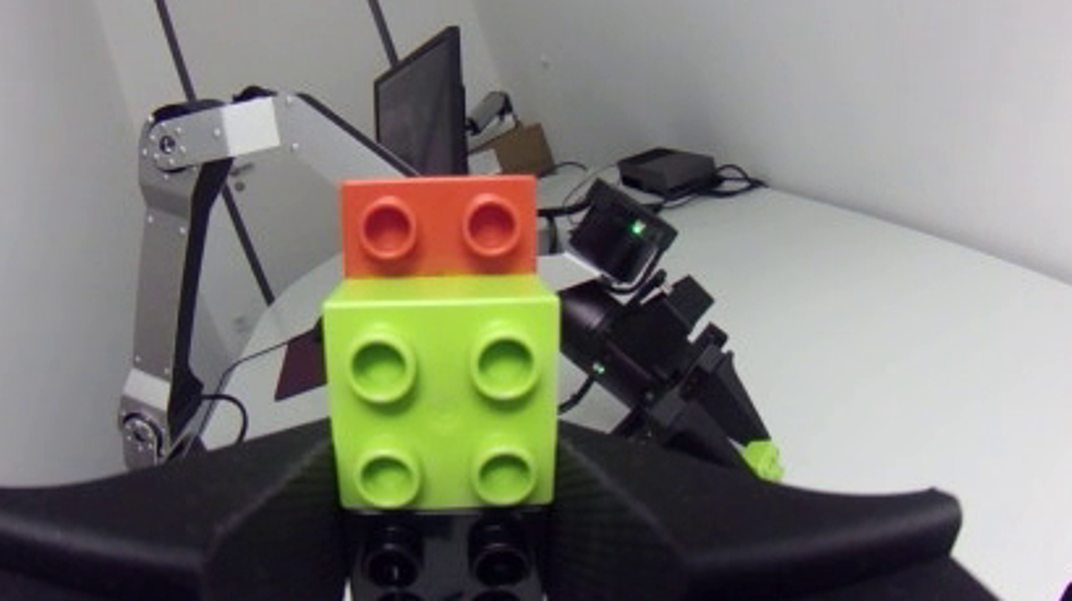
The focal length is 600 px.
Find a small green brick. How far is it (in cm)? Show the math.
Location: (440, 343)
Edge pixels: (329, 395), (554, 390)
Size in pixels = √((554 - 329)² + (395 - 390)²) = 225 px
Actual size ≈ 3.3 cm
Distance = focal length · actual size / size in pixels = 600 · 3.3 / 225 = 8.8 cm
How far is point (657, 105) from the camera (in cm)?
128.8
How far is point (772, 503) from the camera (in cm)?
5.2
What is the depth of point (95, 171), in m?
2.077
